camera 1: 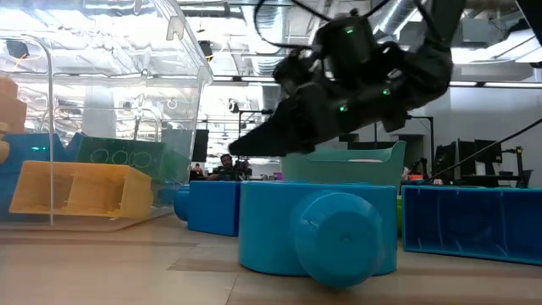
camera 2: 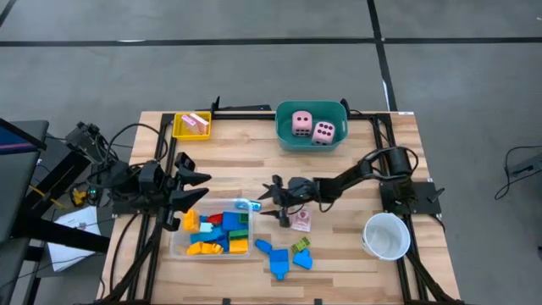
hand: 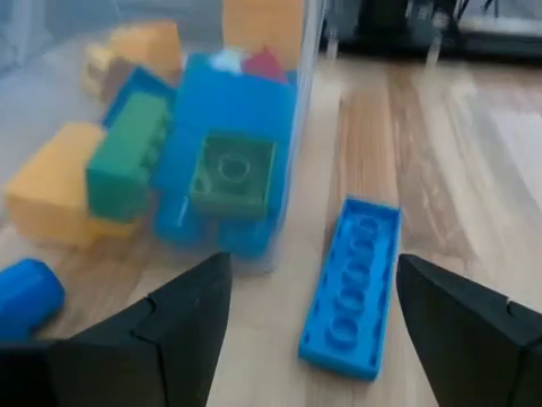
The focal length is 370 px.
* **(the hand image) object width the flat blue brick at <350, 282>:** 3.2 cm
